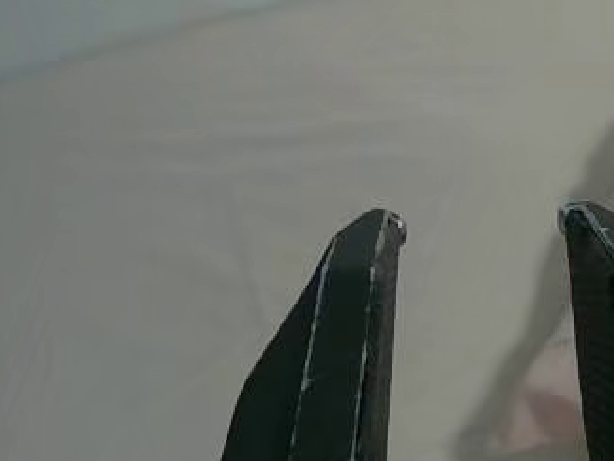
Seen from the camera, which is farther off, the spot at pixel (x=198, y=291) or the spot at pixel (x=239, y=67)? the spot at pixel (x=239, y=67)
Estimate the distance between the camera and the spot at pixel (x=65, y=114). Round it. 84cm
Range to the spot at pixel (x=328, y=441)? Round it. 7cm
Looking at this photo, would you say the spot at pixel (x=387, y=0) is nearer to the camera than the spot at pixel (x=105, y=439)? no
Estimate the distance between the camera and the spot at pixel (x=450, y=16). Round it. 81cm
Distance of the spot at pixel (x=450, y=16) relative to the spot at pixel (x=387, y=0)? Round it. 8cm
